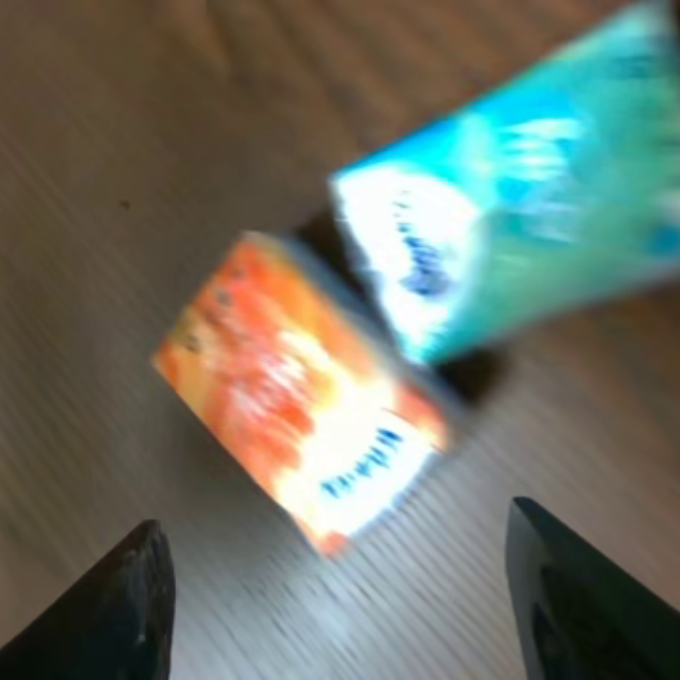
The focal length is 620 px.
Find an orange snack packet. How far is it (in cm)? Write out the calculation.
Pixel: (312, 405)
Opposite edges: (208, 285), (398, 495)
Size in the image = sqrt((398 - 208)**2 + (495 - 285)**2) = 283 px
Real size ~ 7.0 cm
Distance from the camera = focal length * real size / size in the image = 620 * 7.0 / 283 = 15.3 cm
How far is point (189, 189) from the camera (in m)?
0.191
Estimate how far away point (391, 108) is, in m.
0.164
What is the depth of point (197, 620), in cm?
20.8
